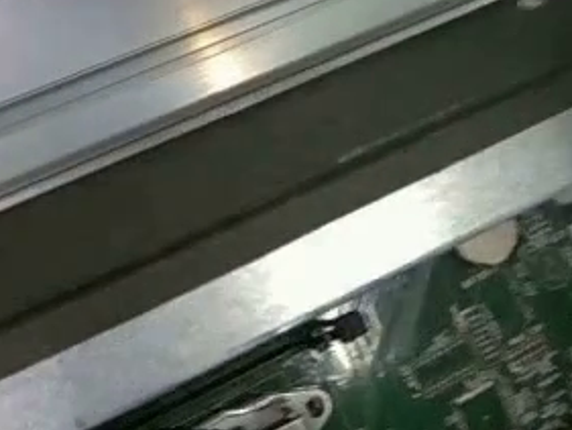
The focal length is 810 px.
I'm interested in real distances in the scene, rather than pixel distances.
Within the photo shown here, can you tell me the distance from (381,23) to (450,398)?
0.386ft

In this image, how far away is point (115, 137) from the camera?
0.235 metres

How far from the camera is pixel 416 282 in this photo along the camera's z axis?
0.241 m

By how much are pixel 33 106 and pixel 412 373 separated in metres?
0.132

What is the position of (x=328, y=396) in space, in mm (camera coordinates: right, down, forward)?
(11, 49, 229)

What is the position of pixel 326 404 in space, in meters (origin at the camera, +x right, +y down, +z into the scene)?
(0.010, 0.051, 0.229)

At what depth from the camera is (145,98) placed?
240 mm

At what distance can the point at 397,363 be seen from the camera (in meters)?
0.238

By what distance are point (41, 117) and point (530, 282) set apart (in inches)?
5.97

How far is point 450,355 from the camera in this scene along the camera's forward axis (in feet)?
0.800

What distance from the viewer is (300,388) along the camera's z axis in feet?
0.743

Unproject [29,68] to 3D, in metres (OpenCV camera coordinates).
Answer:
(-0.076, -0.043, 0.229)

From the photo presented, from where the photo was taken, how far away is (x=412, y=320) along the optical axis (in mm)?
240

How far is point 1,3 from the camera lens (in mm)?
228

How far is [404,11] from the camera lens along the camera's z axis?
27.3 centimetres
